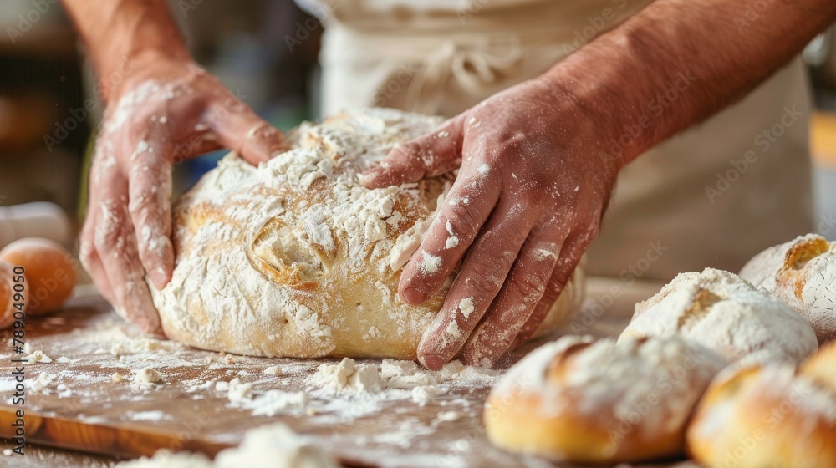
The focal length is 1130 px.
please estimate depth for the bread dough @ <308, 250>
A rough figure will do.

approx. 27 inches

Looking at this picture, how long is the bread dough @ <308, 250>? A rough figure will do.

approx. 10 inches

